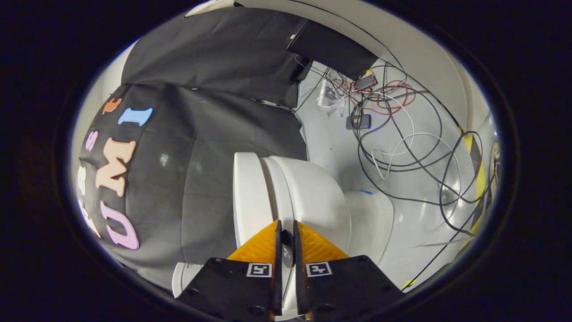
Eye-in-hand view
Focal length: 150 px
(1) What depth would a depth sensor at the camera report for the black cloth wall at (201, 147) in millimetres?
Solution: 648 mm
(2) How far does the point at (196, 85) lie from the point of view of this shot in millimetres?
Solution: 682 mm
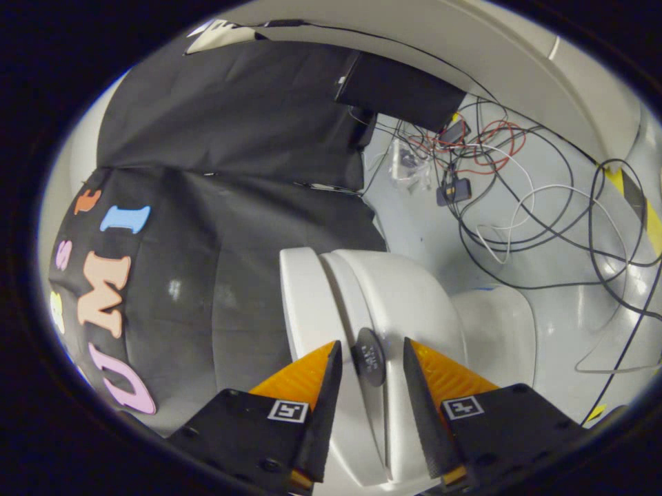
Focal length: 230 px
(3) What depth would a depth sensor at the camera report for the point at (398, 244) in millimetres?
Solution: 758 mm
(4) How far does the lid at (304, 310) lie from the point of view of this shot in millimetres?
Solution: 151 mm
